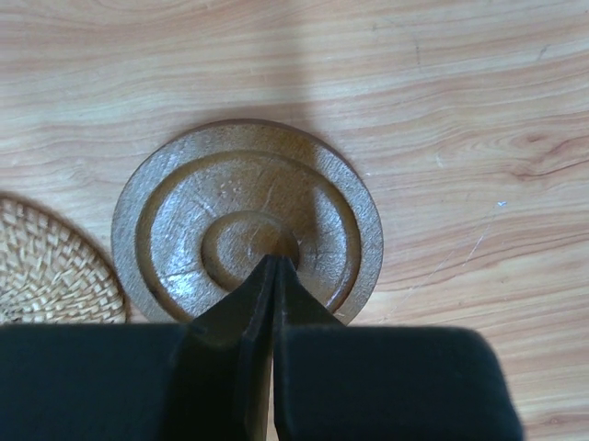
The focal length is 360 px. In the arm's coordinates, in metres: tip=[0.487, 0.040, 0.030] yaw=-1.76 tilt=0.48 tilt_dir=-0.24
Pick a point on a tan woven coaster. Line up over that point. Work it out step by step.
Tan woven coaster: pixel (56, 280)
Where the gripper would land: (276, 254)
Gap right in the image ≈ -0.095 m
Gap up in the image ≈ -0.009 m
Image right, in the arm's axes = (cos(yaw), sin(yaw)) = (cos(-1.76), sin(-1.76)) = (-0.188, -0.982)
Image up, in the arm's axes = (-sin(yaw), cos(yaw)) = (0.982, -0.188)
Move = gap right × image right + gap up × image up = -0.095 × (-0.188, -0.982) + (-0.009) × (0.982, -0.188) = (0.009, 0.095) m
New position = tip + move = (0.487, 0.040) + (0.009, 0.095) = (0.496, 0.135) m
Length of the move = √(0.009² + 0.095²) = 0.095 m
Lined up before moving (within 0.02 m)? 0.095 ≥ 0.02, so no
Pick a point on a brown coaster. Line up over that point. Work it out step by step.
Brown coaster: pixel (236, 192)
Where the gripper would land: (276, 254)
Gap right in the image ≈ -0.015 m
Gap up in the image ≈ 0.032 m
Image right, in the arm's axes = (cos(yaw), sin(yaw)) = (cos(-1.76), sin(-1.76)) = (-0.188, -0.982)
Image up, in the arm's axes = (-sin(yaw), cos(yaw)) = (0.982, -0.188)
Move = gap right × image right + gap up × image up = -0.015 × (-0.188, -0.982) + 0.032 × (0.982, -0.188) = (0.034, 0.009) m
New position = tip + move = (0.487, 0.040) + (0.034, 0.009) = (0.521, 0.049) m
Length of the move = √(0.034² + 0.009²) = 0.035 m
Lined up before moving (within 0.02 m)? 0.035 ≥ 0.02, so no
